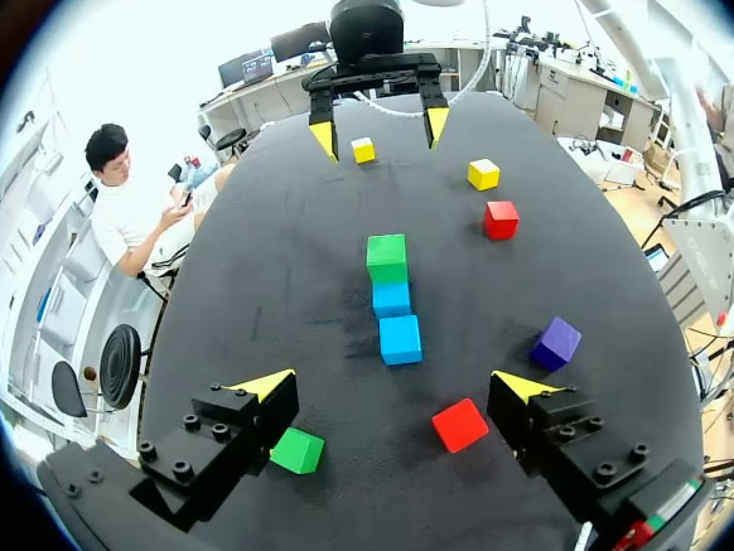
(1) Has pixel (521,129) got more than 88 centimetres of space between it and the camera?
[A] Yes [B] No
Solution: [B] No
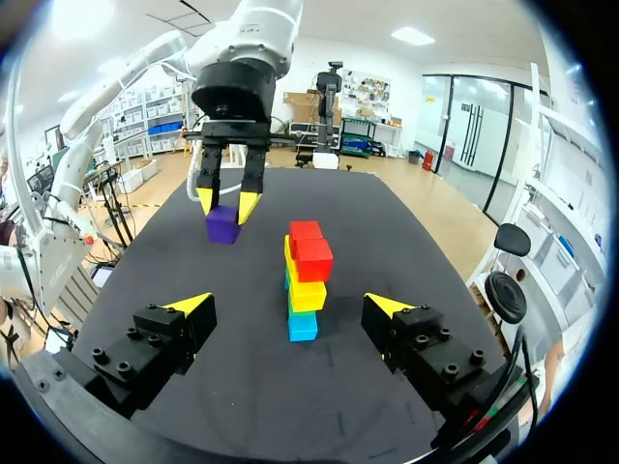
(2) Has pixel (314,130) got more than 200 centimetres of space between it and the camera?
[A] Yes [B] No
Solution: [A] Yes
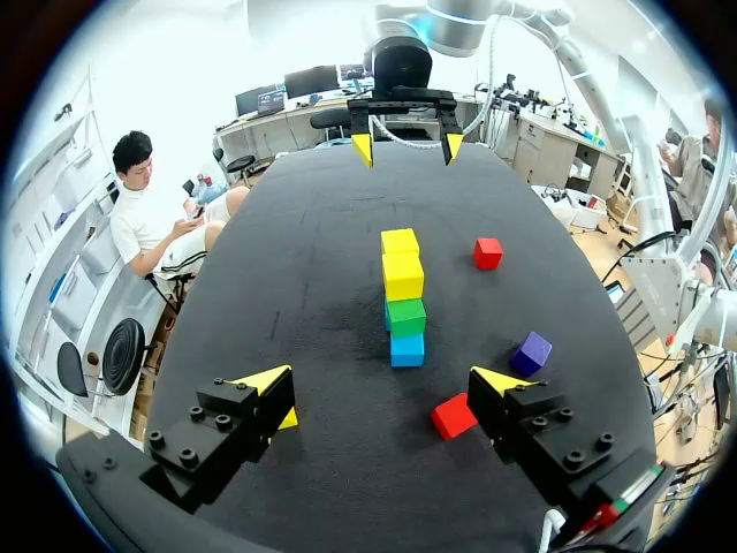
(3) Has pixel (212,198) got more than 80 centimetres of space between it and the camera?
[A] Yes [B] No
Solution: [A] Yes
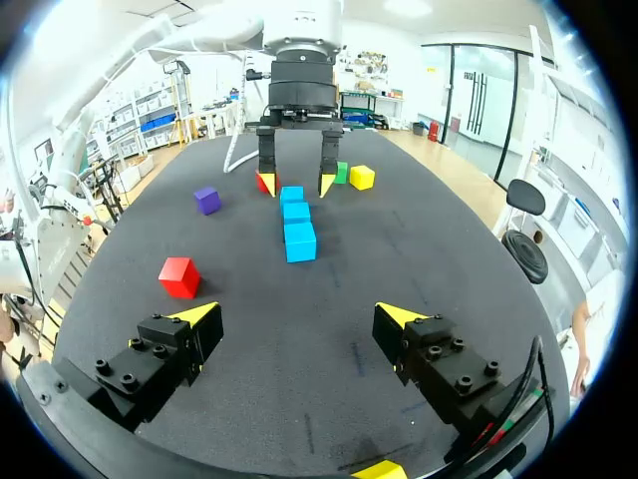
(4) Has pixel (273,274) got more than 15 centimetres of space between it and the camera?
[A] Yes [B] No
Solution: [A] Yes
